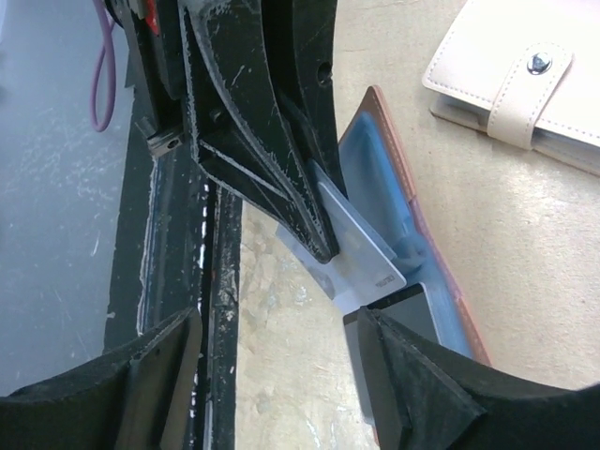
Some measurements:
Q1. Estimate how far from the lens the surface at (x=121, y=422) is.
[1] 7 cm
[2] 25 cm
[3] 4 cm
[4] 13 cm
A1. [1] 7 cm

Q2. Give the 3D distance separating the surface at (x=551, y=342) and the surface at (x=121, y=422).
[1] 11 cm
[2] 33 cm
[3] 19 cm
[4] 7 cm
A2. [3] 19 cm

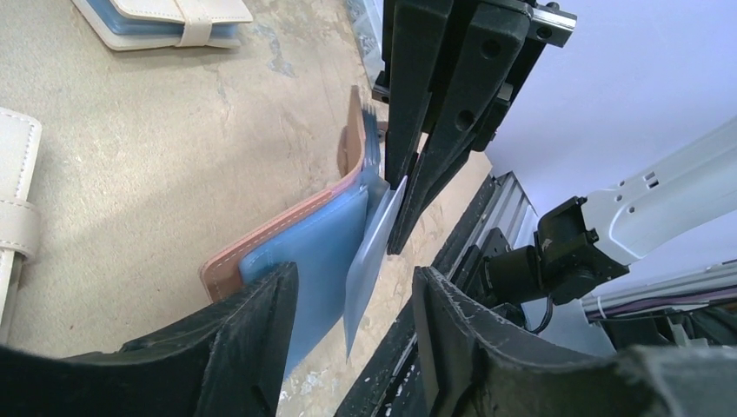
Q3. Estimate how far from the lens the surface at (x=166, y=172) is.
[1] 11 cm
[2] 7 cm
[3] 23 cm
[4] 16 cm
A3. [3] 23 cm

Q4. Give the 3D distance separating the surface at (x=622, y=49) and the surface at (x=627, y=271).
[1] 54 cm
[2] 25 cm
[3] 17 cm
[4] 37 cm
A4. [4] 37 cm

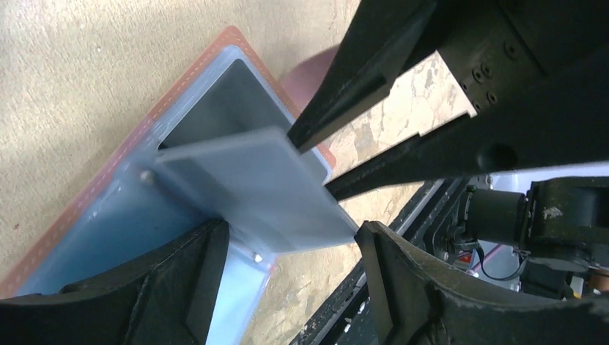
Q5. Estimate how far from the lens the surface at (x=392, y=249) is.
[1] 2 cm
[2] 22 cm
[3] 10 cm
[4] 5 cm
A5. [3] 10 cm

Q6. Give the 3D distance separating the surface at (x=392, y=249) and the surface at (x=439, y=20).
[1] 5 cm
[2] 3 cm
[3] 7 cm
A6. [3] 7 cm

